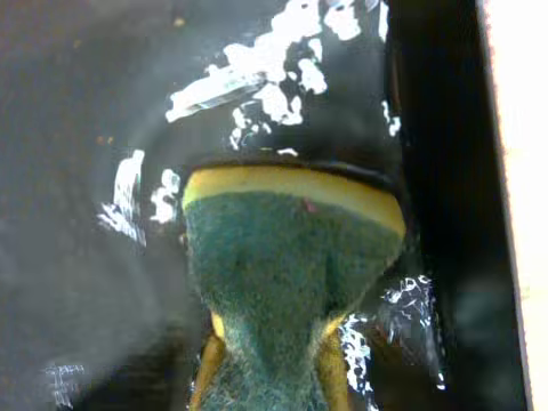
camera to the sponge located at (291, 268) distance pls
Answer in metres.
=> 0.086 m
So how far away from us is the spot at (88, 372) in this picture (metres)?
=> 0.132 m
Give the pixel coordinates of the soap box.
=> No soap box visible
